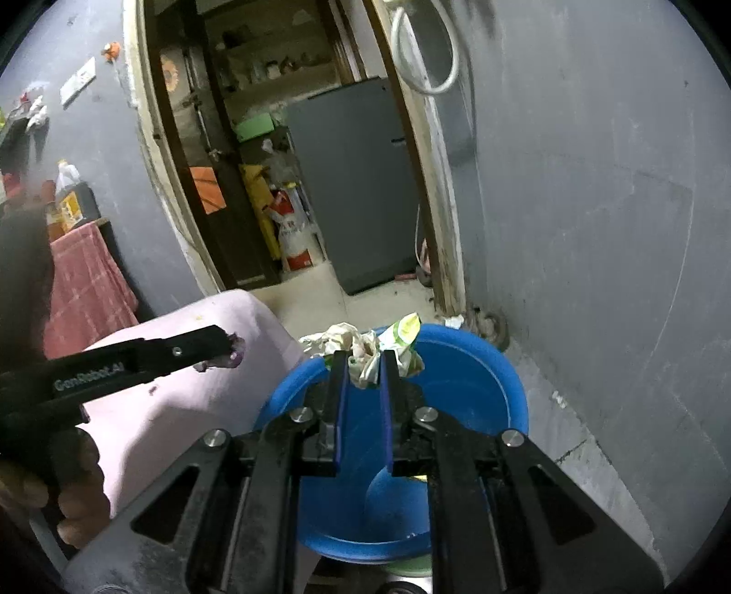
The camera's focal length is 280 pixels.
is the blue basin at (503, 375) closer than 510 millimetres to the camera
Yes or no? Yes
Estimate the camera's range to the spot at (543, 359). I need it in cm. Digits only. 63.1
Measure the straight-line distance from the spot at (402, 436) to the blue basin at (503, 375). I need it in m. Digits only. 0.206
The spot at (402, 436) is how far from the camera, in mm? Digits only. 70
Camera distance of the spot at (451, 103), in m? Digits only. 0.594
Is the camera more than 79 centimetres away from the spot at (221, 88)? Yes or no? Yes
